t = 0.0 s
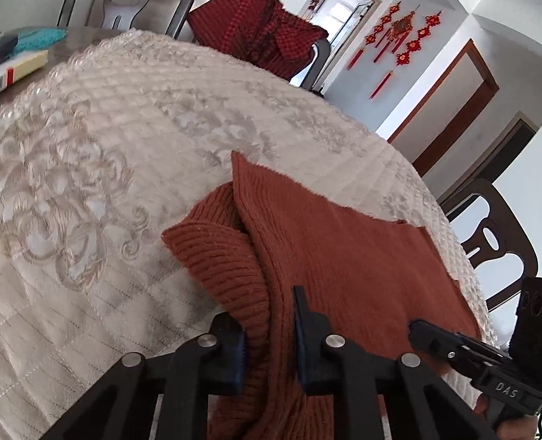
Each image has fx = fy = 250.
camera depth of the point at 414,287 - 8 in
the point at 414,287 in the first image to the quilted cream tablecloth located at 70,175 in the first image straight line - 12 in
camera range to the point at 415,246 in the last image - 10 in
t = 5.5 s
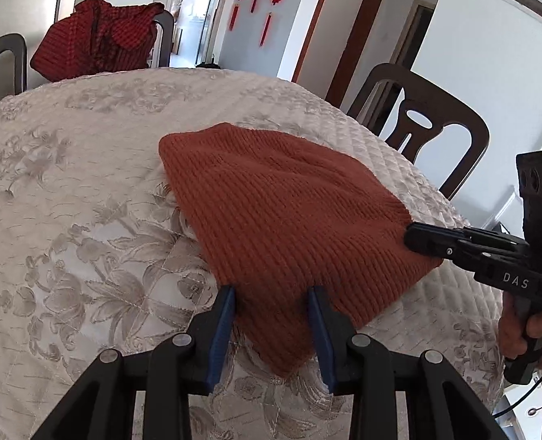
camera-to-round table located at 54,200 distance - 6 in
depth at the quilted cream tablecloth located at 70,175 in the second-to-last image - 5 in
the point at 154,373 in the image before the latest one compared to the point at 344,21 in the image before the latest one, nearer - The point at 154,373 in the image before the latest one
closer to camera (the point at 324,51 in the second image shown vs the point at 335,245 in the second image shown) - The point at 335,245 in the second image shown
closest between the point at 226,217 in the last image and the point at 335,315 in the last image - The point at 335,315 in the last image
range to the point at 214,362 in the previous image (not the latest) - 3 in
